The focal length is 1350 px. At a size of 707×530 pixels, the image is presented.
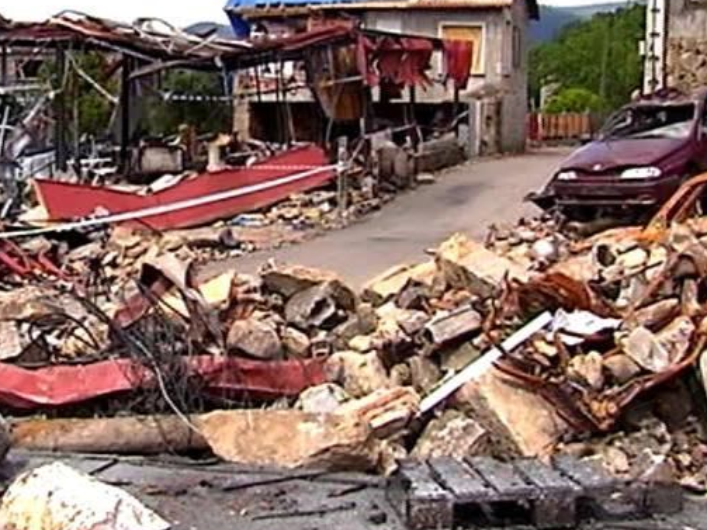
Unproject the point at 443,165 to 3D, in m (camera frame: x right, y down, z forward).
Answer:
(1.79, -1.99, 27.13)

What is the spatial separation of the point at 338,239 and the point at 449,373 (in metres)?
8.30

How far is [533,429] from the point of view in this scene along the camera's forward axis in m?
8.46

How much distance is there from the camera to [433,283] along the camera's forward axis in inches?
445

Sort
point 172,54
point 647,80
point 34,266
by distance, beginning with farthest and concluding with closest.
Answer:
point 647,80
point 172,54
point 34,266

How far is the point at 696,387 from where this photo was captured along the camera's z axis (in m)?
8.96

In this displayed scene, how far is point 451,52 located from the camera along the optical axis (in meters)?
29.9

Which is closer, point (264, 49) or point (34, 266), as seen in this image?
point (34, 266)

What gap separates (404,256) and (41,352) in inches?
281

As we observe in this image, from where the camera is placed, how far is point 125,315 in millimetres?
9567

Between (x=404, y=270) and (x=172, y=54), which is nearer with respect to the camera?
(x=404, y=270)

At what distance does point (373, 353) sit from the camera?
9.87m

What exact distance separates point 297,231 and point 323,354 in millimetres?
8555

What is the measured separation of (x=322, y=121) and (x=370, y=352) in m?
17.7

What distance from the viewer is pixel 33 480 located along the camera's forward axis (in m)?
5.70

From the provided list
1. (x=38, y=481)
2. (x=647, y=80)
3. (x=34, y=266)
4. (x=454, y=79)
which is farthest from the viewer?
(x=454, y=79)

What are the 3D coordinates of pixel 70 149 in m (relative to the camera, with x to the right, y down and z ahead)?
(-4.65, -1.90, 21.92)

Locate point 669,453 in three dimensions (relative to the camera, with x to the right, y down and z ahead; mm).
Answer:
(1983, 1186, 8629)

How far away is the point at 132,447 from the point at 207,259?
316 inches

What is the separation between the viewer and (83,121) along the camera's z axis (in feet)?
91.5

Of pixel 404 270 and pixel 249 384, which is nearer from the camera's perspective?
pixel 249 384

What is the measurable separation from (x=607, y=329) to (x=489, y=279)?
154 cm

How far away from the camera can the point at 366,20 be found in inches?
1354
